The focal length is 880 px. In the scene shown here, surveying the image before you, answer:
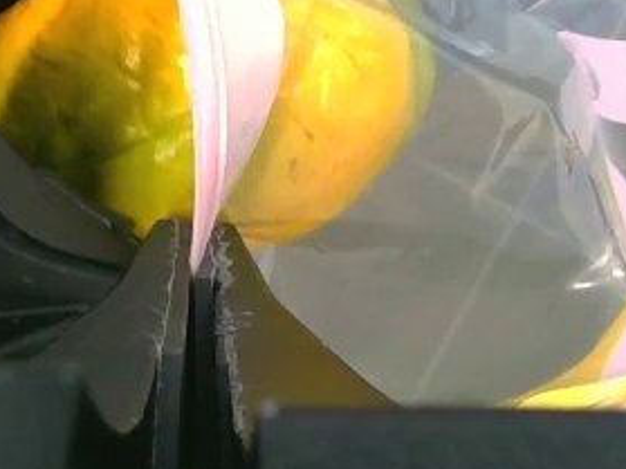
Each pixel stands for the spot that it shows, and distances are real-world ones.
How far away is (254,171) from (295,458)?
0.367ft

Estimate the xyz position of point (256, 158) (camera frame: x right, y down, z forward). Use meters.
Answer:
(-0.009, -0.013, 0.143)

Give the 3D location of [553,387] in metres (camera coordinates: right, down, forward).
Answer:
(0.086, 0.054, 0.338)

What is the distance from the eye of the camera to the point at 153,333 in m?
0.095

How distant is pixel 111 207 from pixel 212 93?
0.039 meters

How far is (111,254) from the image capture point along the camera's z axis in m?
0.137

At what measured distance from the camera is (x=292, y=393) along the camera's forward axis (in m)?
0.083

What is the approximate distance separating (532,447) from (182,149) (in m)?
0.111

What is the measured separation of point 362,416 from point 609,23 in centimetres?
38.8

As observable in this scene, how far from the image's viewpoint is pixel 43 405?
0.036 meters

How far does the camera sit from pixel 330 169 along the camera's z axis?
149mm

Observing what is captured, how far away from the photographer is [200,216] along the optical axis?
12.3 centimetres

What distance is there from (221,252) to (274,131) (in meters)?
0.026

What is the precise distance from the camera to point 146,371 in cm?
8.4

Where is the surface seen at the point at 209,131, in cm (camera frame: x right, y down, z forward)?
(-1.4, -1.4, 11.7)

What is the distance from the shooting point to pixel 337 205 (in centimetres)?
15.5

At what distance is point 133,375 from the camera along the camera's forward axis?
0.082 metres
